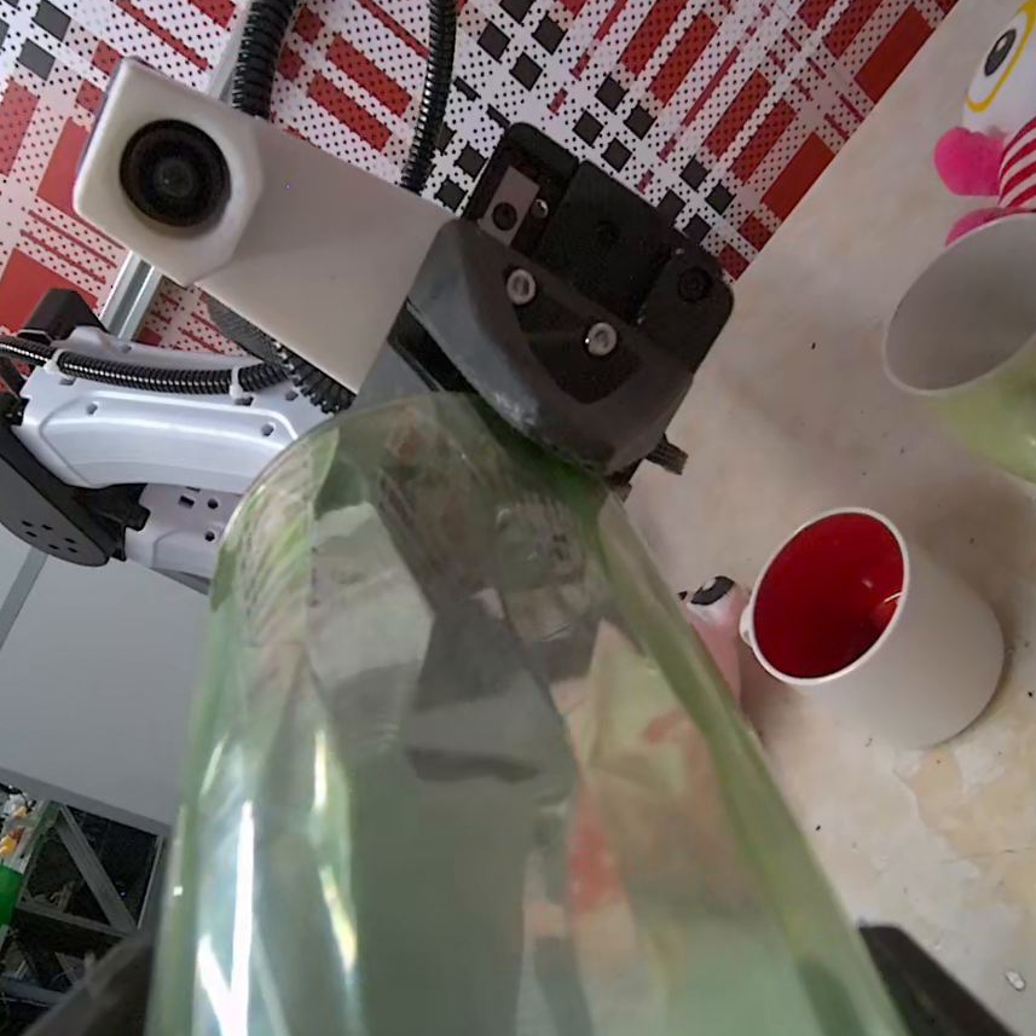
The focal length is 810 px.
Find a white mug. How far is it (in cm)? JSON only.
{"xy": [827, 588], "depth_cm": 40.9}
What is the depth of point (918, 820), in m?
0.37
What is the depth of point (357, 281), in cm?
19.7
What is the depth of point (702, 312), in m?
0.20
